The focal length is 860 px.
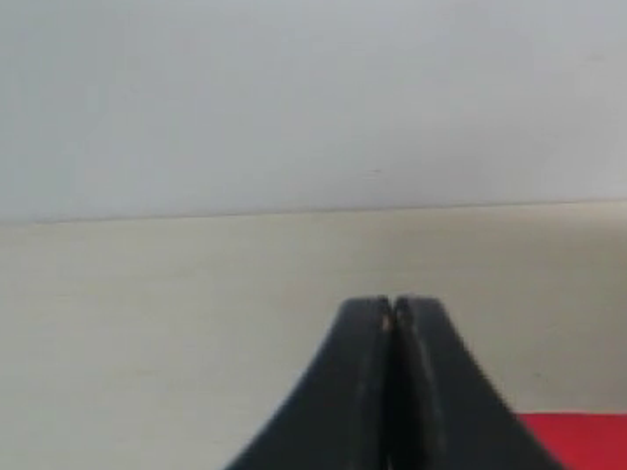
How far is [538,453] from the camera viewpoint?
0.266 feet

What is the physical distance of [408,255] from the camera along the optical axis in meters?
0.638

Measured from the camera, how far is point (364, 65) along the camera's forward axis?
0.654m

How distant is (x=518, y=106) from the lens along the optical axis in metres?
0.658

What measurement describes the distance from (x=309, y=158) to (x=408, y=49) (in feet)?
0.398

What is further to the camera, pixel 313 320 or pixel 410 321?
pixel 313 320

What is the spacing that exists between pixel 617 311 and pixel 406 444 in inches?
19.25

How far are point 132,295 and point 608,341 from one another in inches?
12.65

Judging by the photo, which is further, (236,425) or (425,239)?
(425,239)

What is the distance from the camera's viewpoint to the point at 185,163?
71.1 cm

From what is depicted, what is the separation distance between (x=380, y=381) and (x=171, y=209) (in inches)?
25.66

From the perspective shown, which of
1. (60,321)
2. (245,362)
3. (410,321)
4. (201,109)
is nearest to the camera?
(410,321)

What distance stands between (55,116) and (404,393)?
25.63 inches

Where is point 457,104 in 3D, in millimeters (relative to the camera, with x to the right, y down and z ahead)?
(112, -102, 662)

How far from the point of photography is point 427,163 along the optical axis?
0.690 metres

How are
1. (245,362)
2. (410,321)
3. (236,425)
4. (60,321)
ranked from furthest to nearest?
(60,321) → (245,362) → (236,425) → (410,321)

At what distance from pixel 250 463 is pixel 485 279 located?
0.533m

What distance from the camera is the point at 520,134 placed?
66.9cm

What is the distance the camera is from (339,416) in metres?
0.087

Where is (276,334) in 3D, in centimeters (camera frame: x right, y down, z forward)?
(-2.3, 6.2, 56.4)

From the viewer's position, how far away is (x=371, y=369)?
9.6 centimetres

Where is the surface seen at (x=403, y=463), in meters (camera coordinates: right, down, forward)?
(0.010, 0.025, 0.099)

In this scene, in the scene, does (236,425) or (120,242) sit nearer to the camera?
(236,425)
